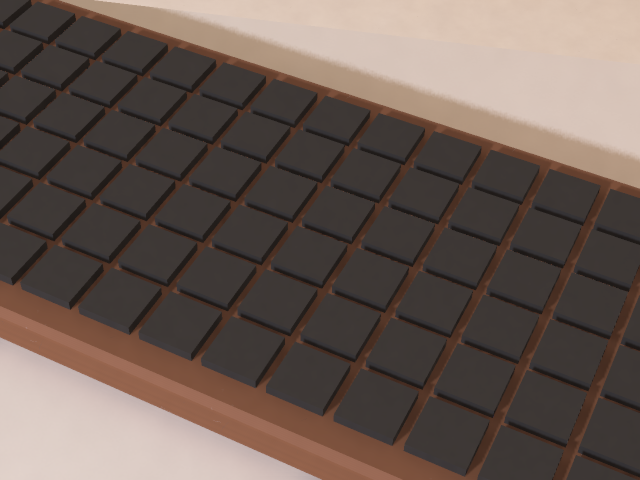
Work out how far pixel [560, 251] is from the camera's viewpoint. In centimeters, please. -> about 31.5 cm
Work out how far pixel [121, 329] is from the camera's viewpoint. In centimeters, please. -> about 29.5 cm
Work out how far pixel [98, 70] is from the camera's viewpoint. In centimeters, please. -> about 36.8 cm
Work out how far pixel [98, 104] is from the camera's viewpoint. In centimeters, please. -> about 36.1 cm
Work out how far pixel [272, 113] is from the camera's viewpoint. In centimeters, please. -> about 35.5 cm
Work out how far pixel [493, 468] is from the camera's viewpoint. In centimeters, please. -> about 26.5 cm
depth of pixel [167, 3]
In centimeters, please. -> about 205.8 cm
